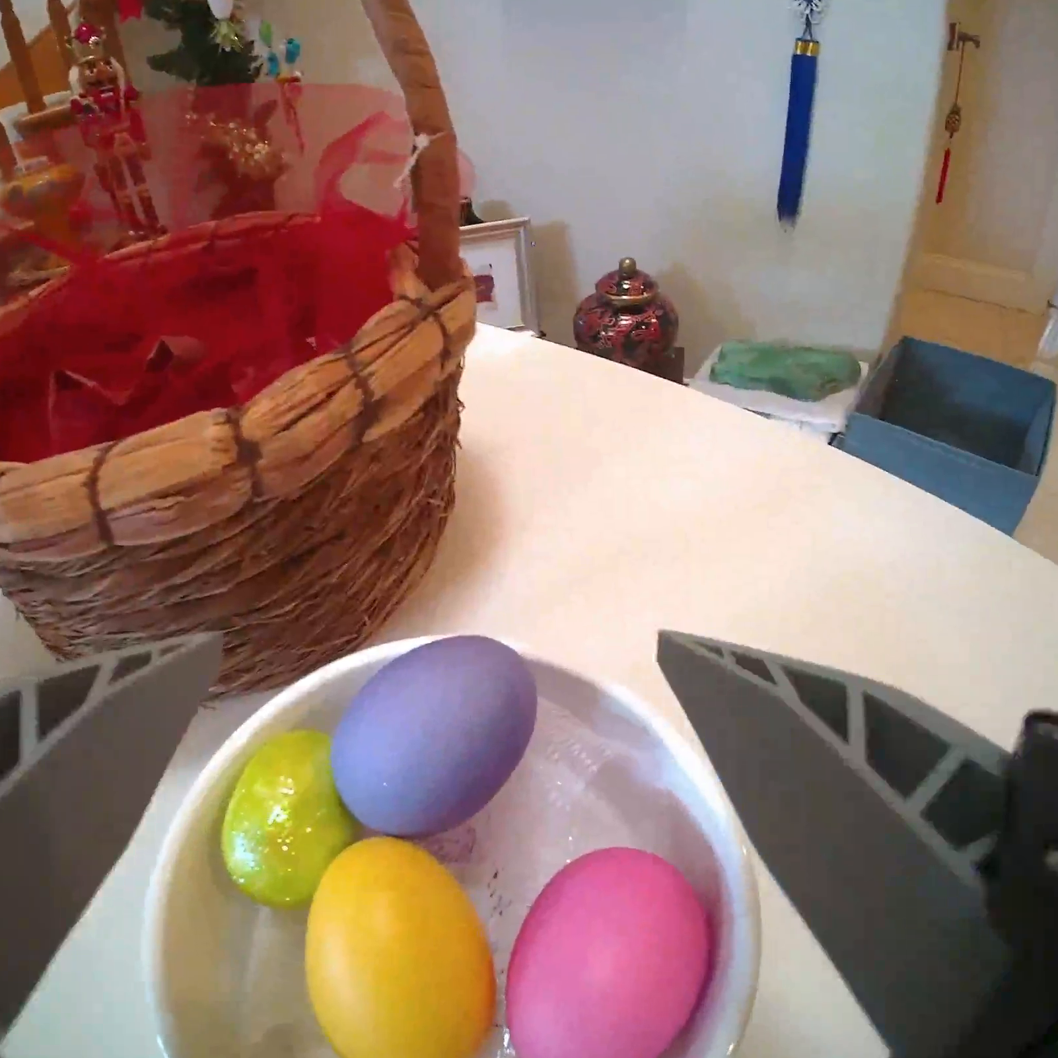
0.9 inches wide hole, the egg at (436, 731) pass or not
nope
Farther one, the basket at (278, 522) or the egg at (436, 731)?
the basket
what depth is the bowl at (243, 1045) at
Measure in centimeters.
approx. 13.2 centimeters
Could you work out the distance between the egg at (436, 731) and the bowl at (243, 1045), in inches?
approx. 3.7 inches
